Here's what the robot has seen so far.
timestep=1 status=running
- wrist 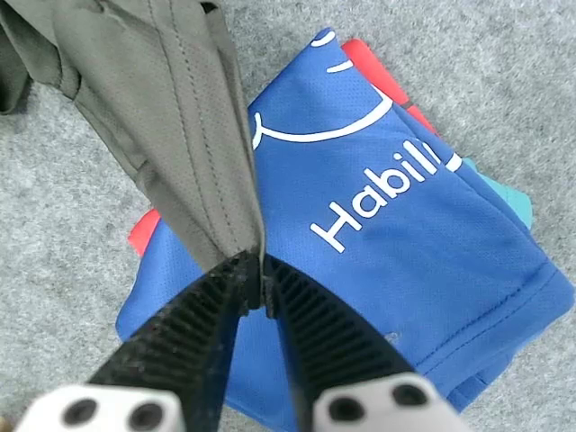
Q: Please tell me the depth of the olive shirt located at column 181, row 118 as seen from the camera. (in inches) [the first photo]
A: 6.3
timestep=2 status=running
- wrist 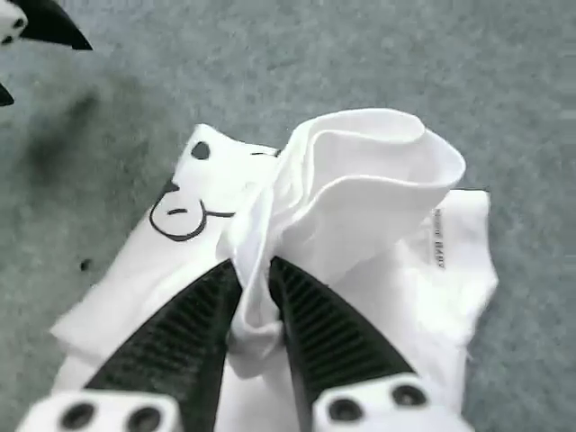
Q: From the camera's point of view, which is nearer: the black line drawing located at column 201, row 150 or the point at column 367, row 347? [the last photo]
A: point at column 367, row 347
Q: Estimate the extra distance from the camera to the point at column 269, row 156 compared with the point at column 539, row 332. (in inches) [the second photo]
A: 1.7
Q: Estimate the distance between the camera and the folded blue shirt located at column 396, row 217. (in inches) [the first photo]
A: 7.3
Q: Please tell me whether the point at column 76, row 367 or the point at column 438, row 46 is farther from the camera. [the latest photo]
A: point at column 438, row 46
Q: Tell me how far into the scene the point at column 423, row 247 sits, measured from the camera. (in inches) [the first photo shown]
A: 7.3
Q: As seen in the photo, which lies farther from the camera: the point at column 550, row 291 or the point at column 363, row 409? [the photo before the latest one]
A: point at column 550, row 291
